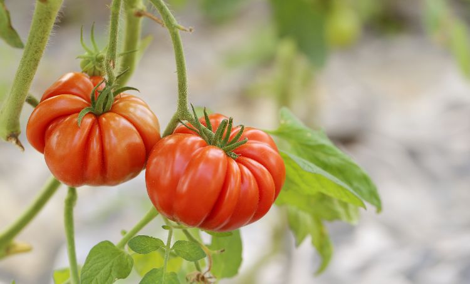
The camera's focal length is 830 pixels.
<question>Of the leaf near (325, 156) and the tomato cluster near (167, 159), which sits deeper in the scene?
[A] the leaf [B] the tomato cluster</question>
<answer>[A] the leaf</answer>
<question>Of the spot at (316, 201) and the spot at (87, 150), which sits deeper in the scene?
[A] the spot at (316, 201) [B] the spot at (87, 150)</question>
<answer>[A] the spot at (316, 201)</answer>
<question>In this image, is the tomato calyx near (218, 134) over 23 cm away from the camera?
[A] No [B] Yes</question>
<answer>[B] Yes</answer>
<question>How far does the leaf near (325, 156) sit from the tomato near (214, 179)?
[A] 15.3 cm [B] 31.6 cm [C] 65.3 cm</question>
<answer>[A] 15.3 cm</answer>
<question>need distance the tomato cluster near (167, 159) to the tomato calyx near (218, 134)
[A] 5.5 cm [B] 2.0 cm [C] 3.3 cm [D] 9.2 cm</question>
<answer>[C] 3.3 cm</answer>
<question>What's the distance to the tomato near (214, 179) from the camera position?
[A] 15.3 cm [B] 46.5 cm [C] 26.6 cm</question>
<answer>[B] 46.5 cm</answer>
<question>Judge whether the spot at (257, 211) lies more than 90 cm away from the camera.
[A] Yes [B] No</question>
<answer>[B] No</answer>
